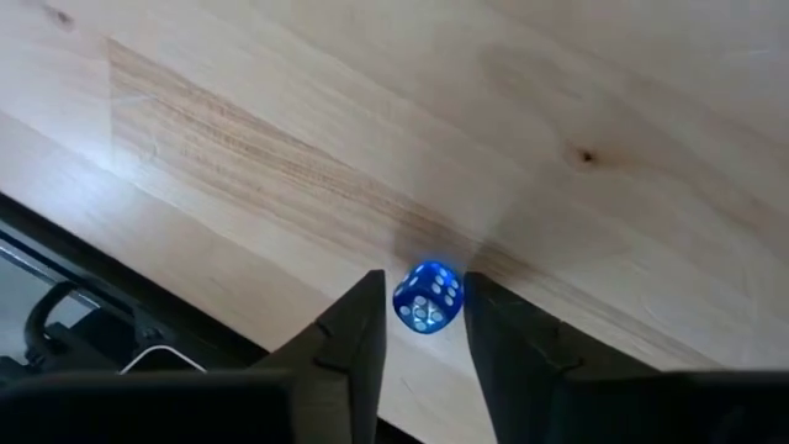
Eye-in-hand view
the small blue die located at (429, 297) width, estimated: 0.02 meters.
